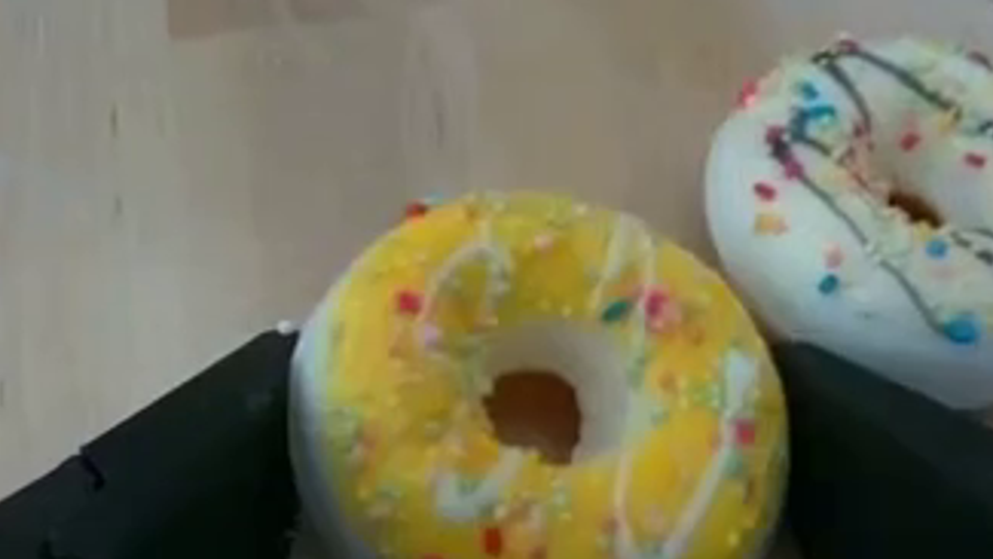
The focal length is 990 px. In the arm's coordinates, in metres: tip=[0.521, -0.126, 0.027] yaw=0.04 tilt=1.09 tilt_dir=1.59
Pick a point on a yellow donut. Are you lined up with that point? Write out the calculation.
Yellow donut: pixel (536, 420)
Going straight down, the gripper lands at: (550, 379)
Error right in the picture ≈ -0.002 m
Error up in the picture ≈ -0.008 m
Picture right, in the arm's axes = (cos(yaw), sin(yaw)) = (cos(0.04), sin(0.04)) = (0.999, 0.040)
Picture up, in the arm's axes = (-sin(yaw), cos(yaw)) = (-0.040, 0.999)
Move = error right * picture right + error up * picture up = -0.002 * (0.999, 0.040) + (-0.008) * (-0.040, 0.999) = (-0.002, -0.008) m
New position = tip + move = (0.521, -0.126) + (-0.002, -0.008) = (0.519, -0.134) m
Distance to move = sqrt((-0.002)^2 + (-0.008)^2) = 0.008 m
Lined up (within 0.02 m)? 0.008 < 0.02, so yes
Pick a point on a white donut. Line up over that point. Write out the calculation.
White donut: pixel (927, 215)
Going straight down, the gripper lands at: (550, 379)
Error right in the picture ≈ 0.044 m
Error up in the picture ≈ 0.015 m
Picture right, in the arm's axes = (cos(yaw), sin(yaw)) = (cos(0.04), sin(0.04)) = (0.999, 0.040)
Picture up, in the arm's axes = (-sin(yaw), cos(yaw)) = (-0.040, 0.999)
Move = error right * picture right + error up * picture up = 0.044 * (0.999, 0.040) + 0.015 * (-0.040, 0.999) = (0.043, 0.017) m
New position = tip + move = (0.521, -0.126) + (0.043, 0.017) = (0.564, -0.109) m
Distance to move = sqrt(0.043^2 + 0.017^2) = 0.046 m
Lined up already (within 0.02 m)? 0.046 >= 0.02, so no
